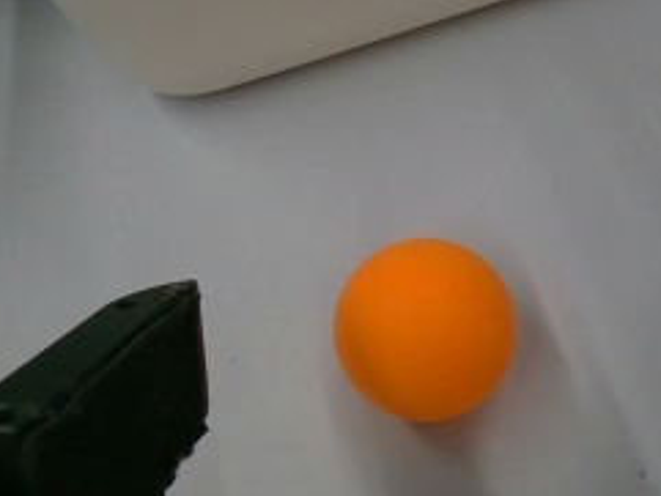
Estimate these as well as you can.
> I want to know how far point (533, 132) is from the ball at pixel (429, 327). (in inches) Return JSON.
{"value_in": 3.4}
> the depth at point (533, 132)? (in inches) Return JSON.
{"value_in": 6.8}
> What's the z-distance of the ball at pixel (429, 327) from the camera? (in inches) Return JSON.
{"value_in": 4.6}
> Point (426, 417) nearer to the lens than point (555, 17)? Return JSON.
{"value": true}
